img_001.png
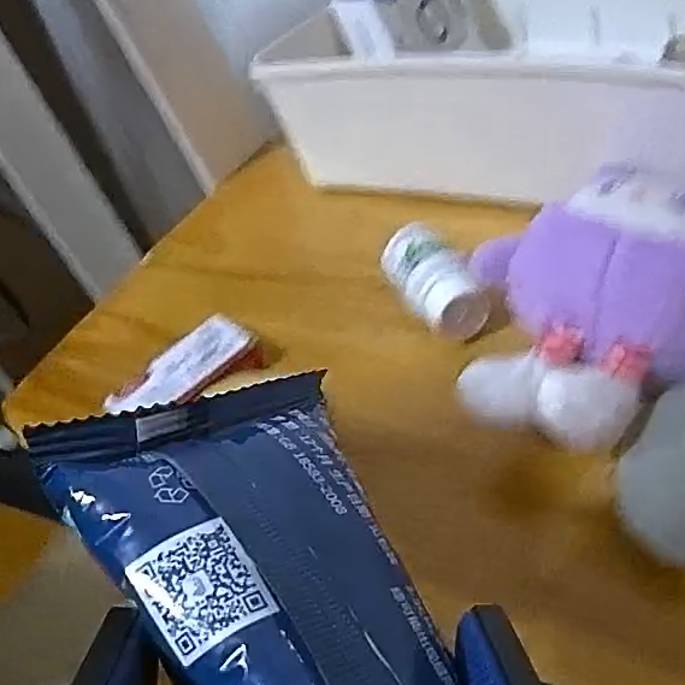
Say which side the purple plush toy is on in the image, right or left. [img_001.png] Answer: right
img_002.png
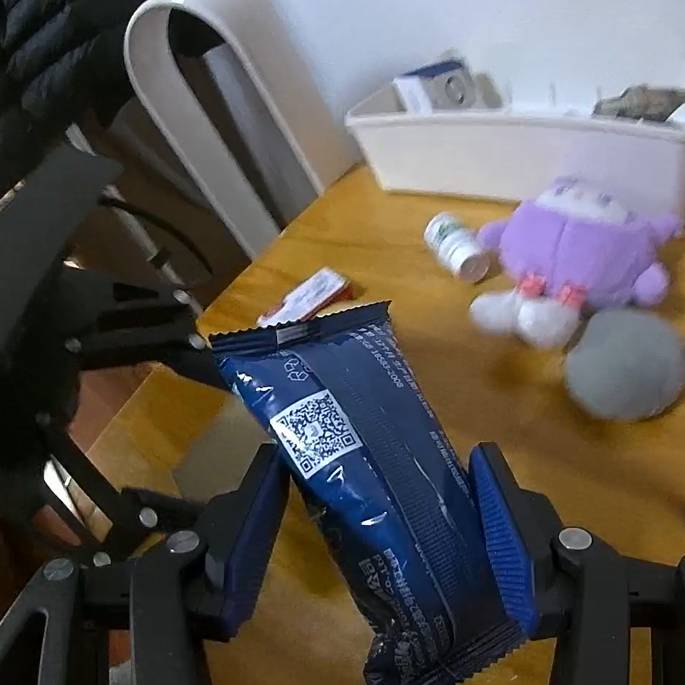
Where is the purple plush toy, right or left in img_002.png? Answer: right
